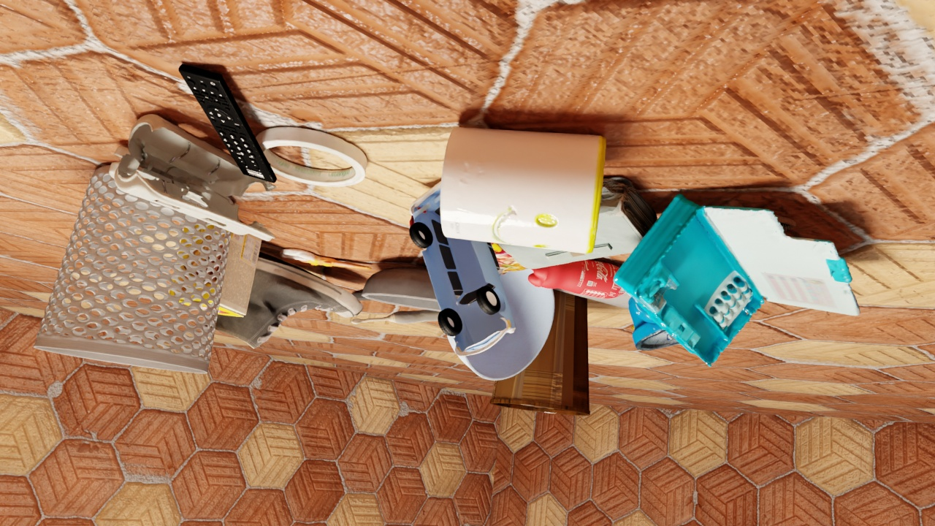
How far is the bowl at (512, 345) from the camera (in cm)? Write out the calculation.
Opposite edges: (550, 289), (477, 375)
Actual span across the line of sight ≈ 13.8 cm
Span in the image = sqrt((550 - 477)^2 + (375 - 289)^2) = 113 px
Focal length ≈ 670 px
Distance = focal length * actual span / span in the image = 670 * 13.8 / 113 = 81.8 cm
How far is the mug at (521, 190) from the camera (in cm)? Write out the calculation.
Opposite edges: (440, 188), (602, 188)
Actual span across the line of sight ≈ 11.5 cm
Span in the image = 602 - 440 = 162 px
Distance = focal length * actual span / span in the image = 670 * 11.5 / 162 = 47.6 cm
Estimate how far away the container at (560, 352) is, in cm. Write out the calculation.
Opposite edges: (555, 291), (555, 412)
Actual span across the line of sight ≈ 16.4 cm
Span in the image = 412 - 291 = 121 px
Distance = focal length * actual span / span in the image = 670 * 16.4 / 121 = 90.8 cm
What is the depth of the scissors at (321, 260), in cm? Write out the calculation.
Opposite edges: (282, 250), (370, 268)
Actual span across the line of sight ≈ 12.3 cm
Span in the image = sqrt((370 - 282)^2 + (268 - 250)^2) = 90 px
Distance = focal length * actual span / span in the image = 670 * 12.3 / 90 = 91.6 cm
